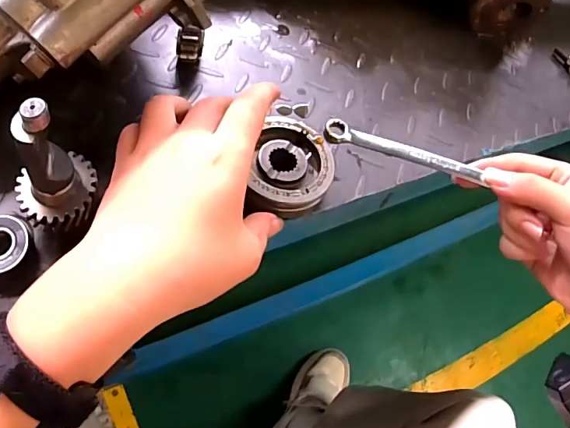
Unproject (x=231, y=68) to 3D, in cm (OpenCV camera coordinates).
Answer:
(-4.0, -11.8, 37.3)

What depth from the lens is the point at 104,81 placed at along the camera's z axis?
0.33 metres

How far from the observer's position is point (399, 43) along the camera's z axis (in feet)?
1.46

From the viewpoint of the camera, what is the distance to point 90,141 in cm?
29.9

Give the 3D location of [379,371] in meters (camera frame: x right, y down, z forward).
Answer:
(0.218, 0.344, 1.016)

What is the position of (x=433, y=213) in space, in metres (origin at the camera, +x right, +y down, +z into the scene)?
(0.397, -0.010, 1.240)

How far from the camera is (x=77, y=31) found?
0.709 ft

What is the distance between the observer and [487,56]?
492mm

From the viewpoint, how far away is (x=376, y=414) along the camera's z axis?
620 mm

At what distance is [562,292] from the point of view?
10.75 inches

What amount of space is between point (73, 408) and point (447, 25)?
1.742ft

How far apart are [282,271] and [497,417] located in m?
0.50

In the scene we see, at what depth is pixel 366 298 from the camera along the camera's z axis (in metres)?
1.10

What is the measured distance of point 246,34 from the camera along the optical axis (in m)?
0.40

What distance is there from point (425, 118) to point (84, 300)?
32.4 cm
